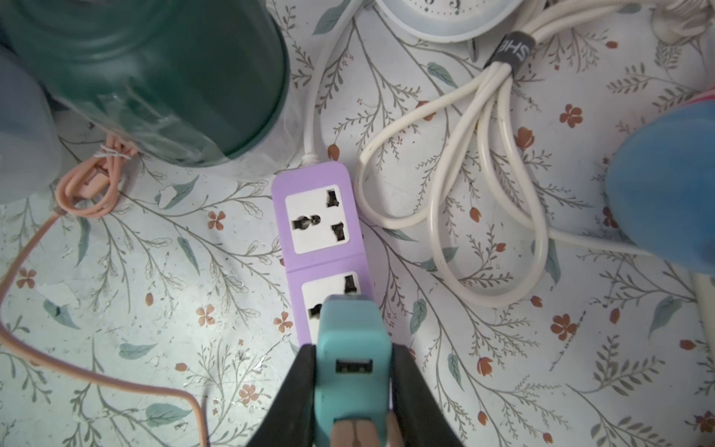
straight-line distance the teal adapter at pixel [350, 329] to the strip at pixel [315, 178]:
9.1 centimeters
straight-line distance the dark green grinder at pixel [155, 77] to the spot at pixel [62, 305]:
20.0 centimeters
straight-line distance the spot at pixel [384, 175] to the spot at pixel [623, 339]:
19.6 centimeters
straight-line distance the spot at pixel [483, 148] to the spot at pixel [137, 345]:
27.0 centimeters
straight-line distance the spot at pixel [160, 95] to the spot at pixel [355, 30]:
16.0 centimeters
the teal adapter at pixel [350, 329] distance from lens:
8.6 centimeters
